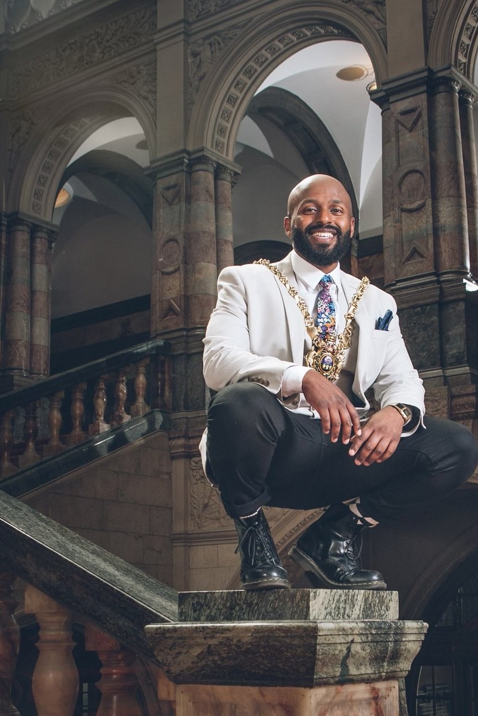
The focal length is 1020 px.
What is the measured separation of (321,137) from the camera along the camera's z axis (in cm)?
1380

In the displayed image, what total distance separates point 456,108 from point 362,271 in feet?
18.9

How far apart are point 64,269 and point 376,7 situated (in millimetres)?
9657

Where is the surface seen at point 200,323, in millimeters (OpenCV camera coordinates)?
(-367, -330, 9944)

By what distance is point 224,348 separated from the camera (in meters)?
2.30

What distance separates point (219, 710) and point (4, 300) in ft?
34.2

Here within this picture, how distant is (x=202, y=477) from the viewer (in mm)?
9223

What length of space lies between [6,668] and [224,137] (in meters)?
8.23

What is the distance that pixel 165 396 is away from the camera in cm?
977

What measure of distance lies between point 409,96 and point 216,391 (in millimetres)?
7093

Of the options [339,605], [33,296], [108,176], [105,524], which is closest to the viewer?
[339,605]

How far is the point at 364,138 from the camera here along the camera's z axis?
1362 cm

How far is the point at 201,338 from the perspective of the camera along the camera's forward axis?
980cm

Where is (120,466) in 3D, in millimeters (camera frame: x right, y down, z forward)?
(-1044, 960, 9065)

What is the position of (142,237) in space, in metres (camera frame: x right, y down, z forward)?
(-1.56, -1.95, 17.12)

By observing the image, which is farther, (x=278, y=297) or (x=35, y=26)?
(x=35, y=26)

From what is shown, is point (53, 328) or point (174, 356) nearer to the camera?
point (174, 356)

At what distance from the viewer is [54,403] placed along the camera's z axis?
31.3 feet

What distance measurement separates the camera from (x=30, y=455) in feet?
31.3

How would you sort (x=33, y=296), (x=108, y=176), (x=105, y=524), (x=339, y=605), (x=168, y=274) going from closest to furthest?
(x=339, y=605), (x=105, y=524), (x=168, y=274), (x=33, y=296), (x=108, y=176)

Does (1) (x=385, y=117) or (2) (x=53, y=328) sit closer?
(1) (x=385, y=117)

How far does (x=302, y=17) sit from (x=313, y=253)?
8096 mm

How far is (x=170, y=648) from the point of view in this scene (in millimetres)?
2246
